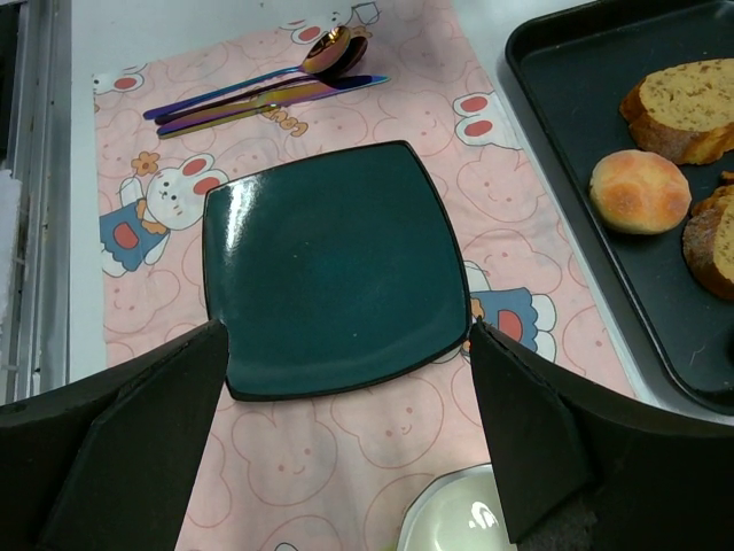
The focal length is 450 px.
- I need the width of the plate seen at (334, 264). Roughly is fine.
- Around 187 mm
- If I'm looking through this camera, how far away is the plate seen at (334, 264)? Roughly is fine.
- Around 331 mm
